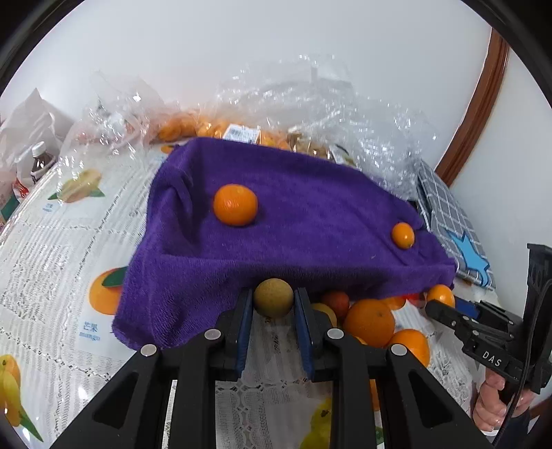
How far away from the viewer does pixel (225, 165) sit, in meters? That's 0.257 m.
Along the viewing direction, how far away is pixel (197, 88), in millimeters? Approximately 321 mm.
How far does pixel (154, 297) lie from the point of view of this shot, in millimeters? I'd estimate 104 mm.
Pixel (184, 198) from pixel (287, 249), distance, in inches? 4.0 in
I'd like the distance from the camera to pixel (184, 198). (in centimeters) Pixel (184, 198) sits about 16.0 cm away.
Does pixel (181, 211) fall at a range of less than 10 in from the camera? yes
